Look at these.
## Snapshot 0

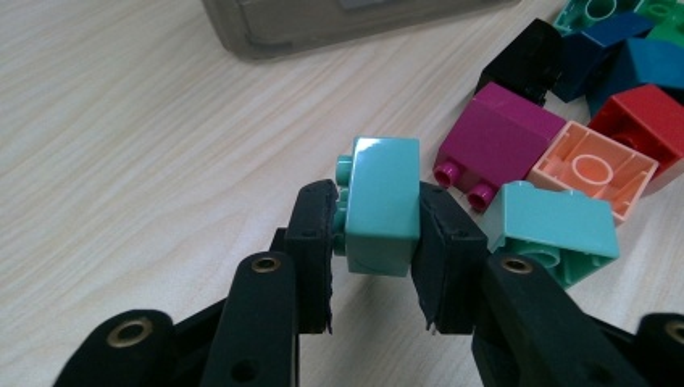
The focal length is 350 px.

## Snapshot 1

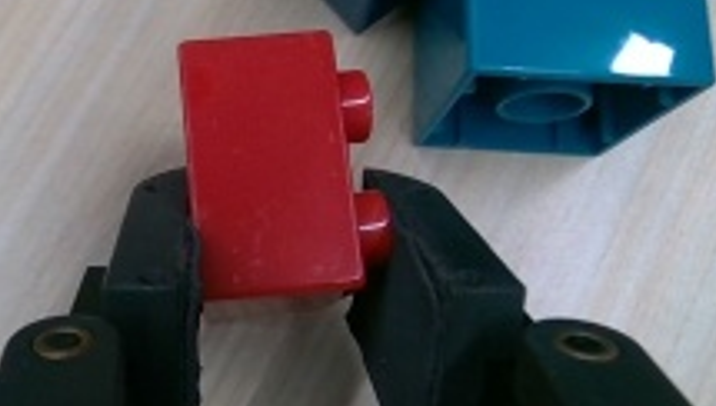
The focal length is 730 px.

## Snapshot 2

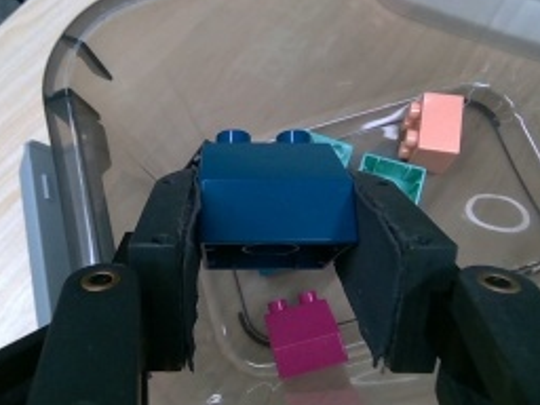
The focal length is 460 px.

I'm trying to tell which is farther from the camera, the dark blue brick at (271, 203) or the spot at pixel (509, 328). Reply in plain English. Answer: For the dark blue brick at (271, 203) versus the spot at pixel (509, 328), the deeper object is the dark blue brick at (271, 203).
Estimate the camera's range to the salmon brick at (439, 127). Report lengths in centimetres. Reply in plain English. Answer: From the lens, the salmon brick at (439, 127) is about 23.7 centimetres away.
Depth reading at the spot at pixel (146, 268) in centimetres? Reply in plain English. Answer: Measured from the camera, the spot at pixel (146, 268) is 7.3 centimetres away.
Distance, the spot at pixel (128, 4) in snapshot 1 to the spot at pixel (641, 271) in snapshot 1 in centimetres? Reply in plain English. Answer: Measured point to point, the spot at pixel (128, 4) in snapshot 1 and the spot at pixel (641, 271) in snapshot 1 are 9.9 centimetres apart.
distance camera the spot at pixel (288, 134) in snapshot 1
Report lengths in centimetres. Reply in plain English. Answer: Measured from the camera, the spot at pixel (288, 134) in snapshot 1 is 8.7 centimetres away.
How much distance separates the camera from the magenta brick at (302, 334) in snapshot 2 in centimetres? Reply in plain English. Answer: The magenta brick at (302, 334) in snapshot 2 appears at a camera distance of 21.0 centimetres.
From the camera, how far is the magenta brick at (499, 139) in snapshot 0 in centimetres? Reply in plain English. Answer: The magenta brick at (499, 139) in snapshot 0 is at a depth of 12.9 centimetres.
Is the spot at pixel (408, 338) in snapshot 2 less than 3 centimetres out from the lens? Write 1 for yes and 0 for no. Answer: 0
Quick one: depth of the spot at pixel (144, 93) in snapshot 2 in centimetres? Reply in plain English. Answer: Along the camera's viewing axis, the spot at pixel (144, 93) in snapshot 2 is 19.8 centimetres out.
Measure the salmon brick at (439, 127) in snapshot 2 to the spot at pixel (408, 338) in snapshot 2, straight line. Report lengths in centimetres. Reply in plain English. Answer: distance from the salmon brick at (439, 127) in snapshot 2 to the spot at pixel (408, 338) in snapshot 2 is roughly 18.0 centimetres
